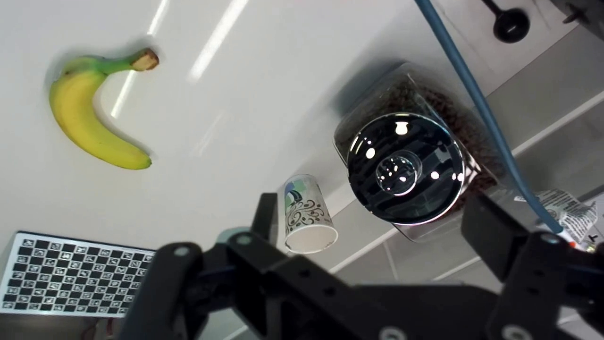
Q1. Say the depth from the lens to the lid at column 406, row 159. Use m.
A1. About 0.365 m from the camera.

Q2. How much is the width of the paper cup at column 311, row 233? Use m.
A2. About 0.070 m.

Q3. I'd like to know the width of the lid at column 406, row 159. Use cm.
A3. Just about 12.4 cm.

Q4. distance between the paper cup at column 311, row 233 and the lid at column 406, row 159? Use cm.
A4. Straight line: 26.1 cm.

